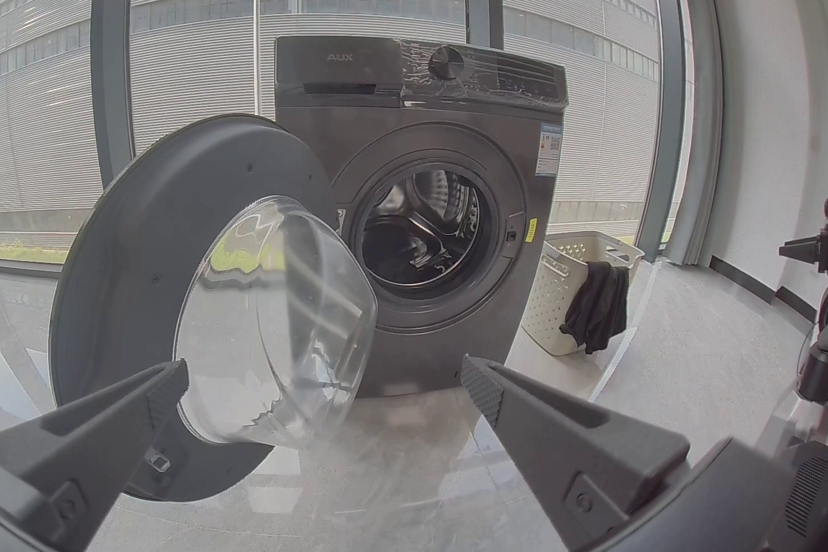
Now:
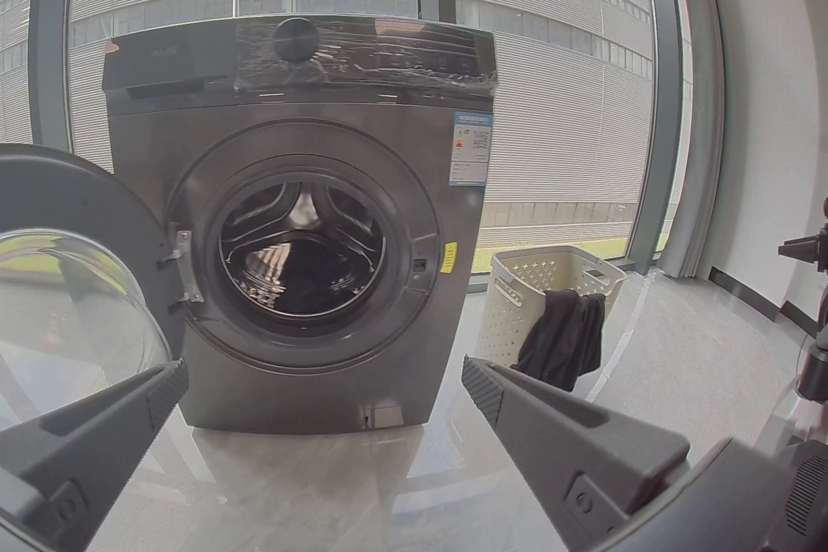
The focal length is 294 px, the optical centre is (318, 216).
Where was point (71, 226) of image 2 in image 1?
[300, 197]
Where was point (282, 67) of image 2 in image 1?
[437, 82]
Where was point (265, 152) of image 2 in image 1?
[415, 146]
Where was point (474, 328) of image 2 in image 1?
hidden
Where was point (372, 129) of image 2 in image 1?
[490, 133]
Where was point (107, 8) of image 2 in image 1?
[173, 5]
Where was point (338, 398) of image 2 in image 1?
[438, 355]
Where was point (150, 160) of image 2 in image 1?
[319, 148]
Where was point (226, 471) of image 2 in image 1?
[339, 435]
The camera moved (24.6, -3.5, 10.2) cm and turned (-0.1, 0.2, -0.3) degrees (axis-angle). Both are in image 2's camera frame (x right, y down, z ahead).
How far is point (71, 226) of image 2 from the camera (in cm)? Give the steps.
In image 1: (300, 197)
Lens distortion: too large to triangulate
Depth by eye ≈ 26.6 cm
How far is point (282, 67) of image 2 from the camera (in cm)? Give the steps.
In image 1: (437, 82)
Lens distortion: too large to triangulate
Depth by eye ≈ 35.3 cm
